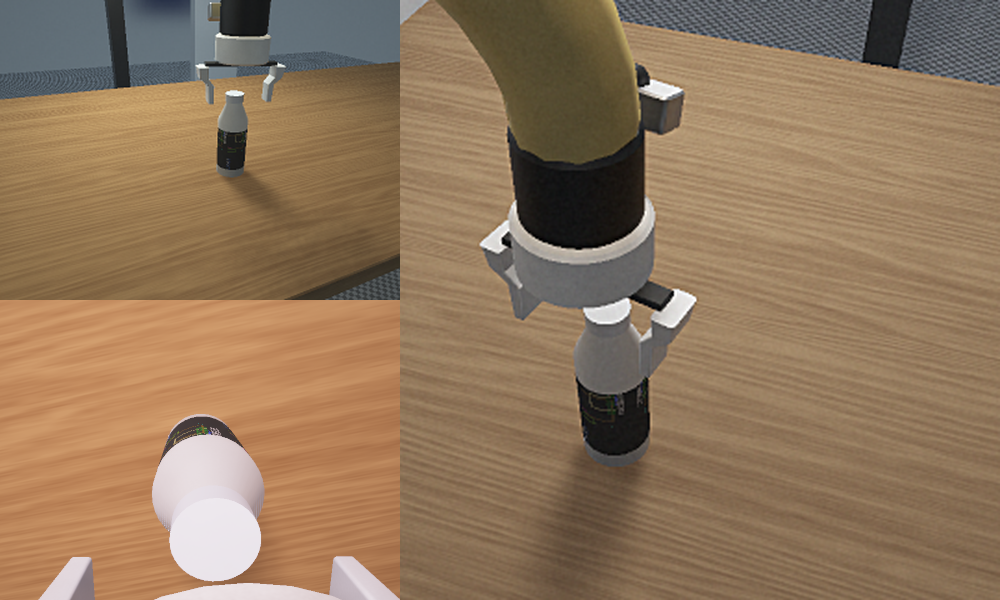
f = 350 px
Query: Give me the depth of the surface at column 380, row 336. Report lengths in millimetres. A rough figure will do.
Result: The camera is 244 millimetres from the surface at column 380, row 336.
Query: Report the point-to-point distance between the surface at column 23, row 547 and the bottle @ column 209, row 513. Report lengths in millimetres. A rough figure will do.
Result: I get 219 millimetres.
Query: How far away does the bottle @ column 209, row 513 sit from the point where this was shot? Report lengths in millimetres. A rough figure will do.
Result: Maybe 111 millimetres.
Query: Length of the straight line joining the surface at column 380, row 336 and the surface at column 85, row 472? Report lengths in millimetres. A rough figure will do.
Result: The distance is about 224 millimetres.
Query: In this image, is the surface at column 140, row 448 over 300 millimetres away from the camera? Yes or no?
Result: No
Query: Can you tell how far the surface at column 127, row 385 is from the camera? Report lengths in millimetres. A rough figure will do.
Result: The surface at column 127, row 385 sits about 245 millimetres away.
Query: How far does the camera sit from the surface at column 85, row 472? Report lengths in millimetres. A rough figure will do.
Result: 257 millimetres from the camera.
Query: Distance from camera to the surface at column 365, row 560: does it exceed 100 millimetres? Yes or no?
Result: Yes
